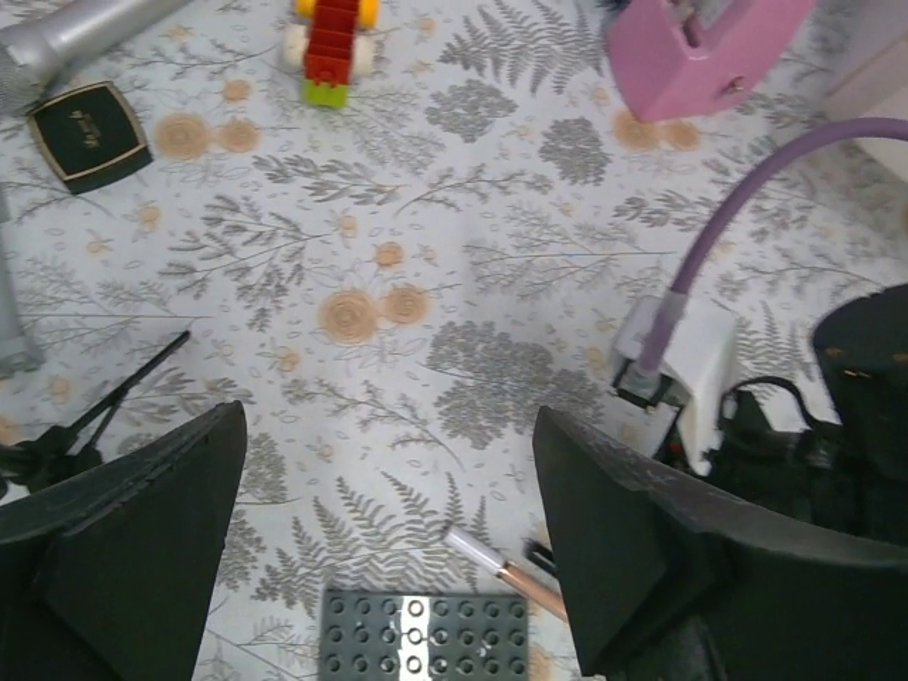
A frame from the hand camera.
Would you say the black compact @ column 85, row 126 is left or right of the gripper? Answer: left
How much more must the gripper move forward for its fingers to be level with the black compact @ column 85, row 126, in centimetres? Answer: 30.1 cm
